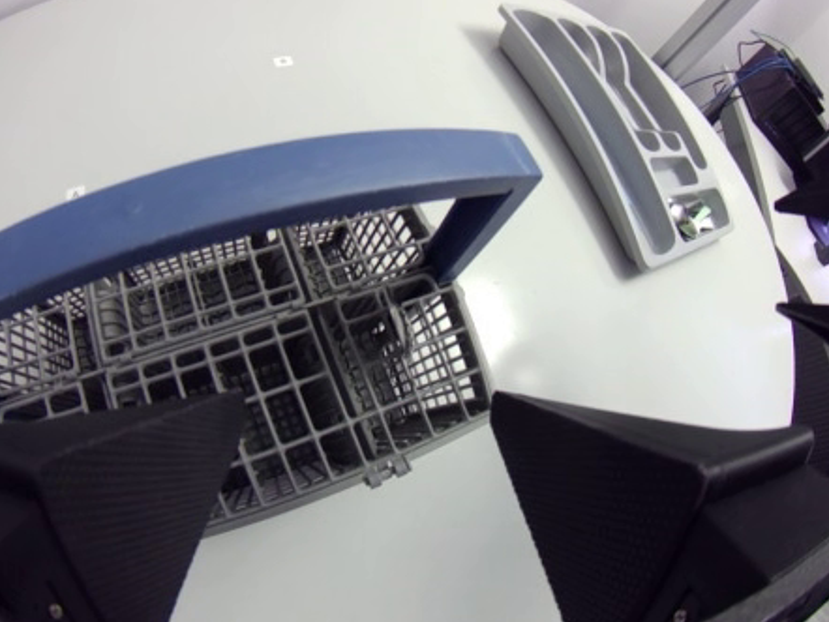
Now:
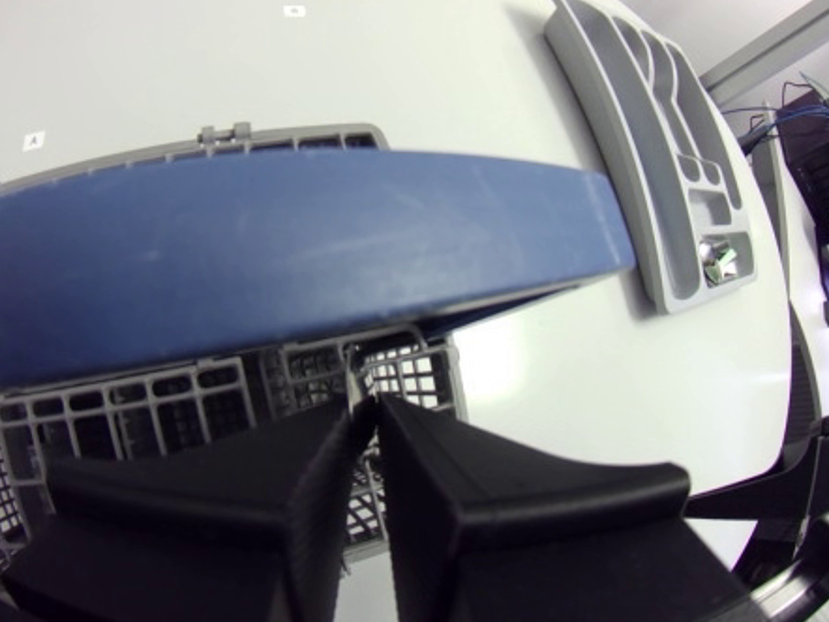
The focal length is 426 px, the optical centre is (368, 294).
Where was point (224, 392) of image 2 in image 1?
[298, 336]
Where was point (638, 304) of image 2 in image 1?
[621, 265]
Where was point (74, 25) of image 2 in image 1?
[92, 92]
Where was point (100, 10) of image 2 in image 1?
[113, 77]
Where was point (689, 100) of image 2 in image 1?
[642, 79]
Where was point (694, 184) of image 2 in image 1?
[656, 153]
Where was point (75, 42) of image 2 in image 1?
[98, 107]
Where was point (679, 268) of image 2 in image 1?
[654, 229]
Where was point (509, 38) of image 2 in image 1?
[469, 56]
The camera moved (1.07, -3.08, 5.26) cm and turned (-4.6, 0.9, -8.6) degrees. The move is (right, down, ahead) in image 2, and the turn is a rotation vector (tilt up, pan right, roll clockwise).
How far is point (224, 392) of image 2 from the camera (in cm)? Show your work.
Match in image 1: (298, 336)
Lens distortion: too large to triangulate
Estimated depth ~ 11.7 cm
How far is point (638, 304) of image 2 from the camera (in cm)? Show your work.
Match in image 1: (621, 265)
Lens distortion: too large to triangulate
Estimated depth ~ 33.8 cm
